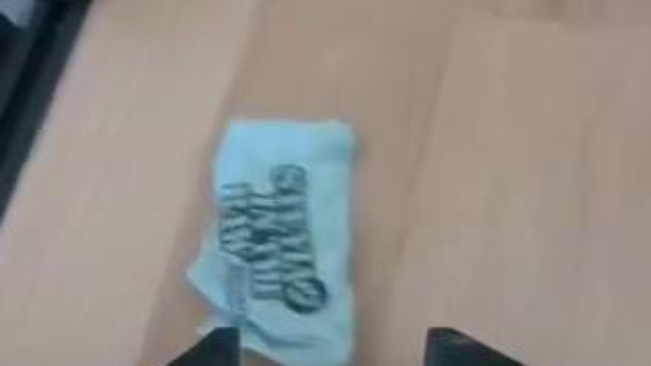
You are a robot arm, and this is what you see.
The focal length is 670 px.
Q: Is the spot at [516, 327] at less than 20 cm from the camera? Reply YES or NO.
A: YES.
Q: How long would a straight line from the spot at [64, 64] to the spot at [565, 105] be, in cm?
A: 11.5 cm.
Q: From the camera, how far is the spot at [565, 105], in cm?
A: 13.7 cm.
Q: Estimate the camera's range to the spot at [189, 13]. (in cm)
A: 16.3 cm.
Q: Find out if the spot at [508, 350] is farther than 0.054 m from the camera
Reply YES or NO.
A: YES.
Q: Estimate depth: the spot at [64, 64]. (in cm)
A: 16.1 cm.
